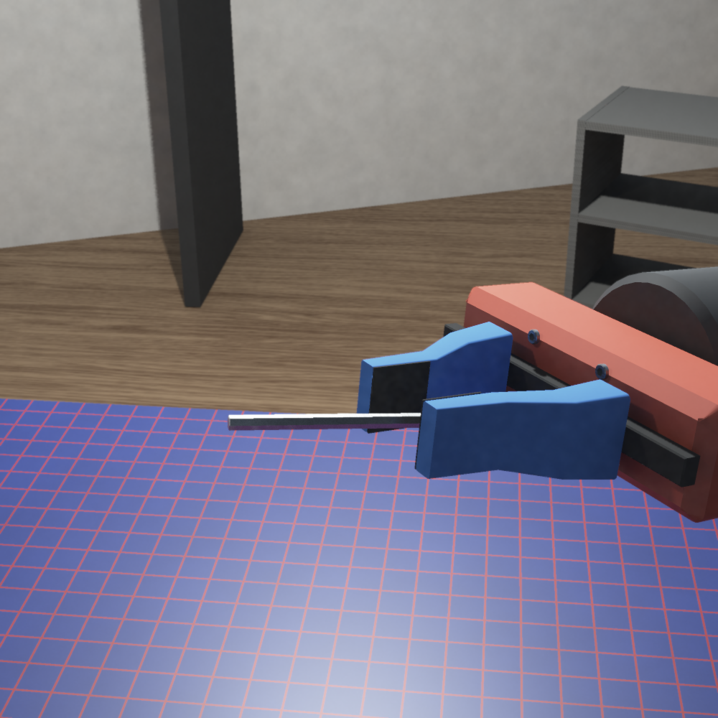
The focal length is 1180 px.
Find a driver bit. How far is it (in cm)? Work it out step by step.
Location: (322, 421)
Opposite edges: (227, 422), (419, 420)
Apparent size = sqrt((419 - 227)**2 + (422 - 420)**2) = 192 px
True size ~ 5.6 cm
Depth = focal length * true size / apparent size = 1180 * 5.6 / 192 = 34.4 cm
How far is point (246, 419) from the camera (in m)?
0.33
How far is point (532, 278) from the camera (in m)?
2.89
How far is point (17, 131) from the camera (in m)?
2.97
